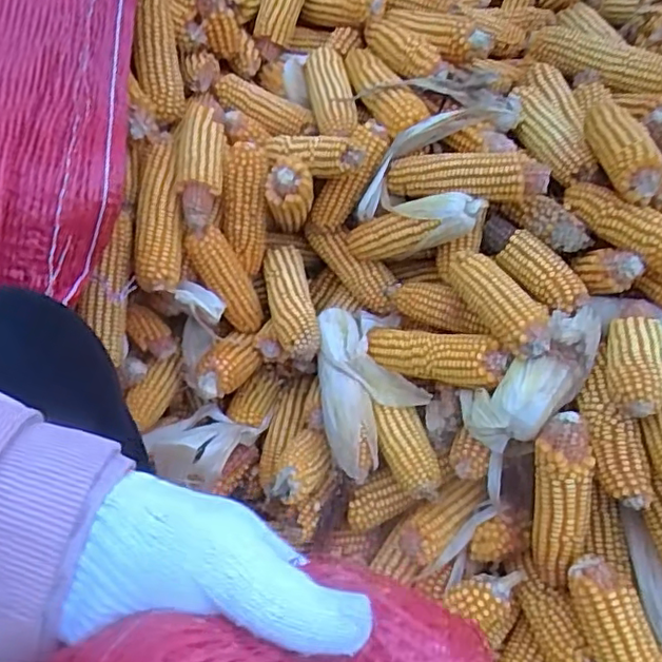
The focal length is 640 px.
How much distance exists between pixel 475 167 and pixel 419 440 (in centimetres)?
26.4

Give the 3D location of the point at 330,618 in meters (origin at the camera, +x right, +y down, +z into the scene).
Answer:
(0.000, 0.093, 0.207)

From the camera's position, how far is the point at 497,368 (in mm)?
559

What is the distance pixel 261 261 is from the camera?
68.3 centimetres

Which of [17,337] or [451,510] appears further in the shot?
[451,510]

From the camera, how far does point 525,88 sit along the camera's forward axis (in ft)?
2.188

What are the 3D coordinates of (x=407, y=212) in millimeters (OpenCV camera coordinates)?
(73, -114, 611)

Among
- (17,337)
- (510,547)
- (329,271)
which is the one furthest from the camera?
(329,271)

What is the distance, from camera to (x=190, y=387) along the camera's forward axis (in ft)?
2.249

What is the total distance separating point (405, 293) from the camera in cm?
64.4

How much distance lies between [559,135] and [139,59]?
42.2 cm

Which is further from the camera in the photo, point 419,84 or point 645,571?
point 419,84

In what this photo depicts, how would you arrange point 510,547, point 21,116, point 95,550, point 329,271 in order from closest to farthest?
1. point 95,550
2. point 21,116
3. point 510,547
4. point 329,271

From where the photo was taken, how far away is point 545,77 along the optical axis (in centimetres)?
70.0

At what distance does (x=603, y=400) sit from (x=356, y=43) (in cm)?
46.9

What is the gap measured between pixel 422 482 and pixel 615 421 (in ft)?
0.576

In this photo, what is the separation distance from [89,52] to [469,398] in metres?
0.445

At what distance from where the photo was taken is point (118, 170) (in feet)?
1.617

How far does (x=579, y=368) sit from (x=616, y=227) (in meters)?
0.142

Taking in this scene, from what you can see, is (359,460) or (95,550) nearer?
(95,550)

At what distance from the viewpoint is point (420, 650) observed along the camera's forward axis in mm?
214

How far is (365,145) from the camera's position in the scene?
2.049 feet

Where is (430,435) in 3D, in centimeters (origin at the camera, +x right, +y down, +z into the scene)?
(9.7, 10.2, 62.0)
